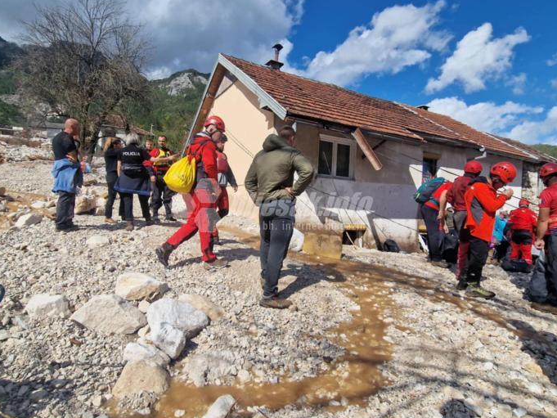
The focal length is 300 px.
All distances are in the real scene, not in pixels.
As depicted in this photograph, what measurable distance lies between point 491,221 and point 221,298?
338 centimetres

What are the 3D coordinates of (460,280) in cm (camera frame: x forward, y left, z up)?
(431, -254, -100)

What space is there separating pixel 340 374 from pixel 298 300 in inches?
44.3

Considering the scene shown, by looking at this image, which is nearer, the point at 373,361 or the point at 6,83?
the point at 373,361

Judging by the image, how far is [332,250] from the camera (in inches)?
219

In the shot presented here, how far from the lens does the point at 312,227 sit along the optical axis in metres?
7.60

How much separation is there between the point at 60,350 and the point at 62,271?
4.51ft

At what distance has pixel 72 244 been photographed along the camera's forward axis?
396 cm

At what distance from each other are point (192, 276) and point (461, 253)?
11.9ft

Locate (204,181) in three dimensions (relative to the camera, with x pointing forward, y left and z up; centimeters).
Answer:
(376, 93, 35)

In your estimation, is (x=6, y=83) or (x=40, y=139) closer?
(x=40, y=139)

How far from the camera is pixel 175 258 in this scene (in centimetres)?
406

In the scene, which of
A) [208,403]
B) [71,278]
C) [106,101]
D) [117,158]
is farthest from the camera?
[106,101]

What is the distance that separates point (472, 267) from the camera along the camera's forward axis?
13.4ft

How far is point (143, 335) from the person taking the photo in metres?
2.39

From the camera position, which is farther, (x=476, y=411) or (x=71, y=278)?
(x=71, y=278)

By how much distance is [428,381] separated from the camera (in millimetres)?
2226

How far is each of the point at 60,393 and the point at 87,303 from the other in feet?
2.54

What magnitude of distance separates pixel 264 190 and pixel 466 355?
2321 millimetres

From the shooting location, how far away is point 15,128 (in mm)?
31209

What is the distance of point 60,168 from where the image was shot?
14.2 feet

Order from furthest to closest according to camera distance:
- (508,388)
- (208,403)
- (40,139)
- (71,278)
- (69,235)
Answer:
(40,139) > (69,235) > (71,278) > (508,388) > (208,403)

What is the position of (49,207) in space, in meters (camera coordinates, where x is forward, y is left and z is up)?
(6.19, 4.77, 0.04)
